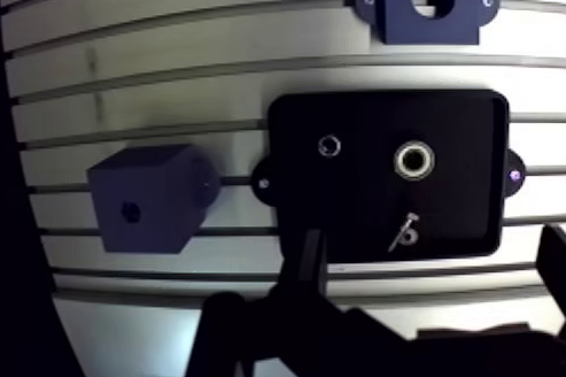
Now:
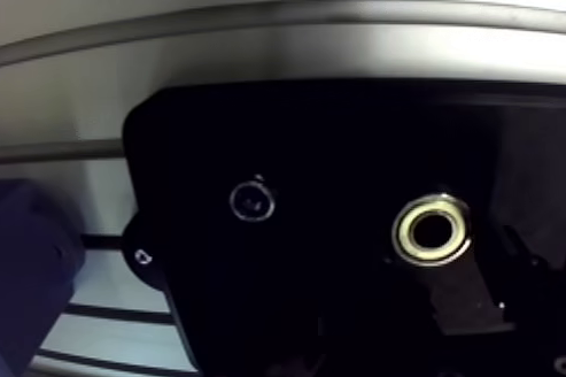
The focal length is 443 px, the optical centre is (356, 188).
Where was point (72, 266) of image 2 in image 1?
[213, 195]
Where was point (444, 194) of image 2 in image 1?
[418, 141]
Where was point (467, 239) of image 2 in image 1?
[431, 165]
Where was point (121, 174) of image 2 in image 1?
[256, 139]
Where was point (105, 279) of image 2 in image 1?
[229, 208]
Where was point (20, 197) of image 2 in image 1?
[189, 151]
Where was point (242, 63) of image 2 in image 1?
[325, 83]
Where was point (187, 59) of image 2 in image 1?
[298, 80]
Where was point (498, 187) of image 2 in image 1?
[447, 139]
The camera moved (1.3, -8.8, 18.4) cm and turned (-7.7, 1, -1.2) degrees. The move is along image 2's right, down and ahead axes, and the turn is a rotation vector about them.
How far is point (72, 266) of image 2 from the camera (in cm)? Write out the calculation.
Same point in image 1: (213, 195)
Lens distortion: too large to triangulate
Depth by eye ~ 19.2 cm
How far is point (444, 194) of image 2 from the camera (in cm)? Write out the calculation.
Same point in image 1: (418, 141)
Lens distortion: small
With the camera's turn undone = (418, 141) rotated by (7.7, -1, 1.2) degrees = (413, 81)
Disparity in y = 81 - 194 = -113 px
Pixels from centre = 81 - 188 = -107 px
Depth = (focal length * move down - pixels from centre * move ahead) / disparity = (443 * (-8.8) - (-107) * 18.4) / (-113) = (-3898.4 - (-1968.8)) / (-113) = -1929.6 / (-113) = 17.1 cm
